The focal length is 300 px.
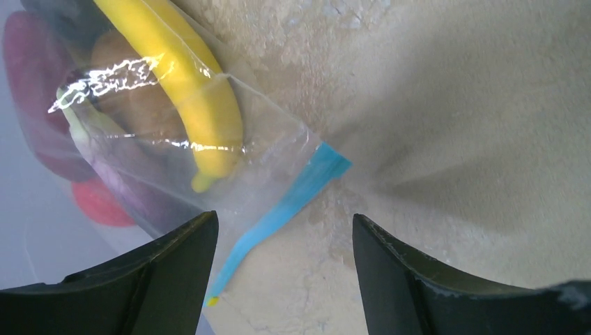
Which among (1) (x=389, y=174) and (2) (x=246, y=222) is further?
(2) (x=246, y=222)

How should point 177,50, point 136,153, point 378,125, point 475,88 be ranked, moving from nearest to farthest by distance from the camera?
point 475,88 < point 378,125 < point 177,50 < point 136,153

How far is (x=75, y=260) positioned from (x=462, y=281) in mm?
402

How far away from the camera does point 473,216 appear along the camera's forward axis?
5.43 inches

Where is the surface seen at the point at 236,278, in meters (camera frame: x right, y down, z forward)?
(-0.063, 0.110, 0.302)

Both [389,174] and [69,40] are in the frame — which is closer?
[389,174]

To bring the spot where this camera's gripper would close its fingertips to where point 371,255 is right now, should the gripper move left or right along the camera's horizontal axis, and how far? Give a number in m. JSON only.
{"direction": "right", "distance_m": 0.033}

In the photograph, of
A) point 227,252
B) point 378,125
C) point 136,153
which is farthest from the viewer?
point 227,252

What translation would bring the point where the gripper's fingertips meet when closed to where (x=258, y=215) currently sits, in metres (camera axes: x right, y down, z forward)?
(-0.023, 0.010, 0.075)

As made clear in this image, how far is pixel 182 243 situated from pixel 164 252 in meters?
0.011

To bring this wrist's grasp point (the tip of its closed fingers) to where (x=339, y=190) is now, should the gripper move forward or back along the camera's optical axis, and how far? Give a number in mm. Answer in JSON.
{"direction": "forward", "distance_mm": 33}

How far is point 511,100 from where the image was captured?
0.113 metres

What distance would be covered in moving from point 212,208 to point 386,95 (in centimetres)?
14.9

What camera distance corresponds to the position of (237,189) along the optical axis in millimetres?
216

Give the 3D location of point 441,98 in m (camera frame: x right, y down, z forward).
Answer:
(0.061, -0.030, 0.128)

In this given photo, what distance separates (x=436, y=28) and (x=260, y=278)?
0.784ft

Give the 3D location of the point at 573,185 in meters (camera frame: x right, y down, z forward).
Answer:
(0.103, 0.006, 0.111)

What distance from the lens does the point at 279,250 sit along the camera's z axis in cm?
24.0

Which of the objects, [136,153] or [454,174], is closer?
[454,174]

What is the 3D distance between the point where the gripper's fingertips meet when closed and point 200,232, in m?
0.044

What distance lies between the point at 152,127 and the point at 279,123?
0.265 ft

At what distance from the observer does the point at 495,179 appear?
126 millimetres

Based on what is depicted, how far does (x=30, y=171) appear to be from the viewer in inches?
13.13

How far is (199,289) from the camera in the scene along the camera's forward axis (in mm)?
118

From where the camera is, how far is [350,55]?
14.5 centimetres

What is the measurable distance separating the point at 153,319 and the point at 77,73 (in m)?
0.166

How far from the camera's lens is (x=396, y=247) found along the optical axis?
0.097 meters
